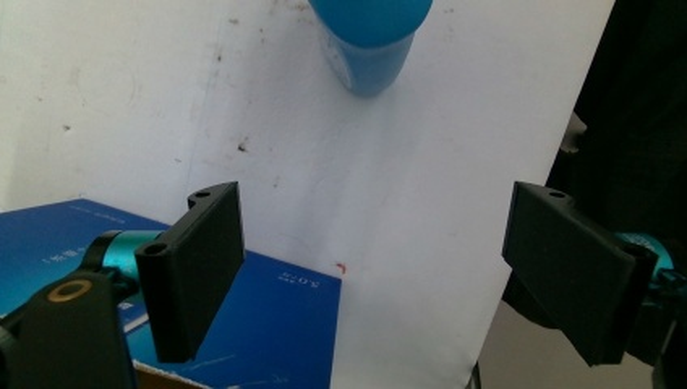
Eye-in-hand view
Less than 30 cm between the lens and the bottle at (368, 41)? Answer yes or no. Yes
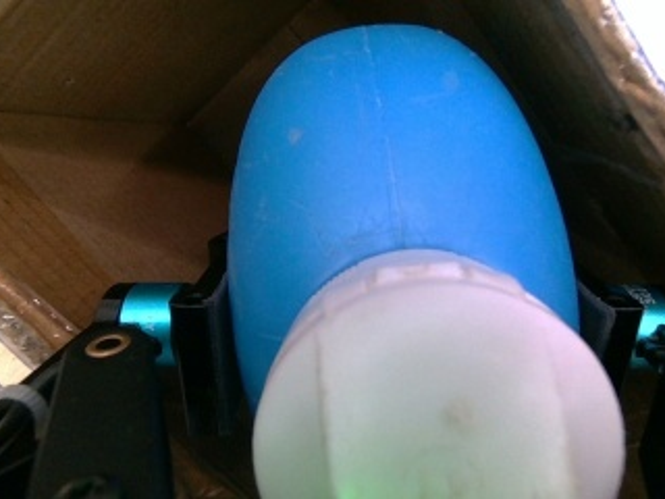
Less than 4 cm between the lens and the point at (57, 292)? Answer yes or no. No
